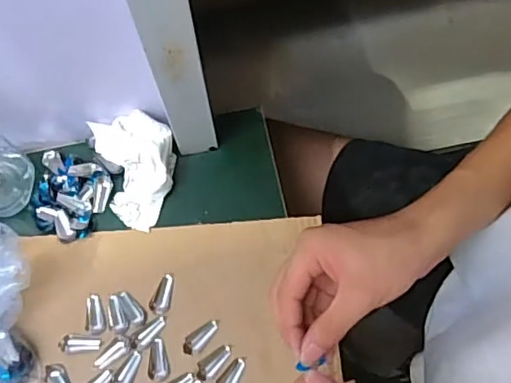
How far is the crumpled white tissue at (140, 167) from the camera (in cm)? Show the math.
Opposite edges: (121, 115), (152, 229)
True span ≈ 11.8 cm
Span in the image = √((152 - 121)² + (229 - 115)²) = 118 px
Focal length ≈ 570 px
Depth = focal length × true span / span in the image = 570 × 11.8 / 118 = 57.0 cm
